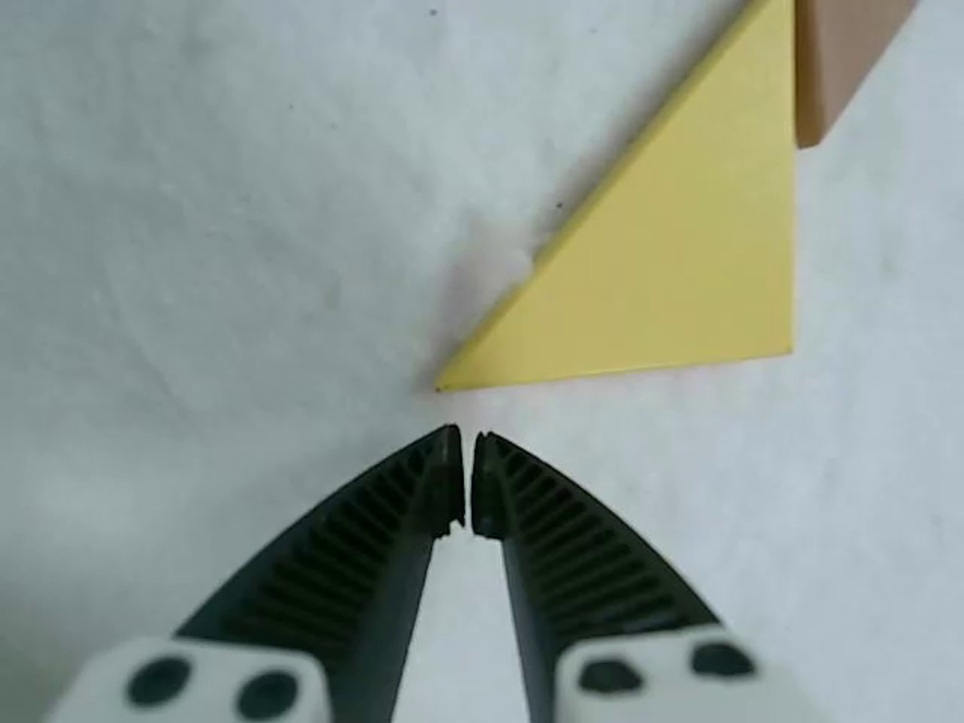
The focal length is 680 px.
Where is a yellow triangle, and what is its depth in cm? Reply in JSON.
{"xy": [678, 273], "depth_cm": 13.5}
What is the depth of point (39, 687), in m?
0.134
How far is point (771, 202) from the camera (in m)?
0.136
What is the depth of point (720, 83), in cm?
12.9
